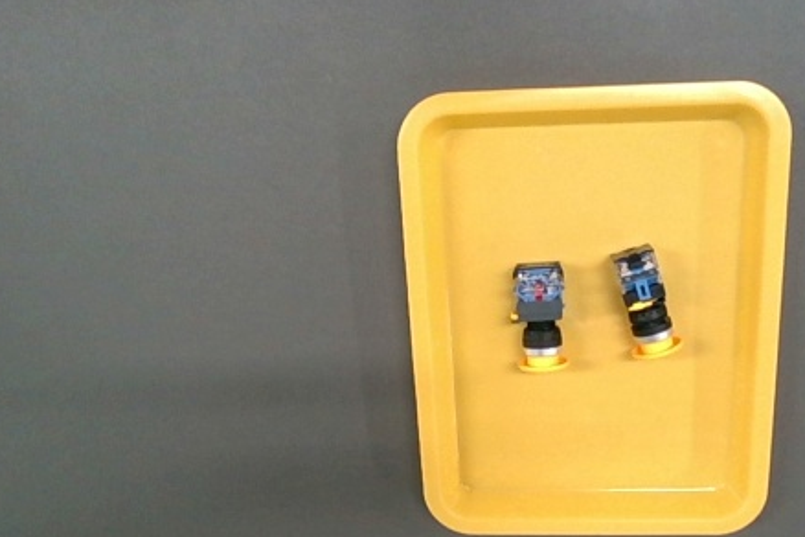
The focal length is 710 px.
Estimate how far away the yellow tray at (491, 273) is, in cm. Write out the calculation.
True span ≈ 33.7 cm
Opposite edges: (594, 87), (594, 534)
Span in the image = 534 − 87 = 447 px
Depth = focal length × true span ÷ span in the image = 710 × 33.7 ÷ 447 = 53.5 cm
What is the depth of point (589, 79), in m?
0.50
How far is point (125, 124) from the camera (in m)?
0.53
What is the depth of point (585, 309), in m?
0.54
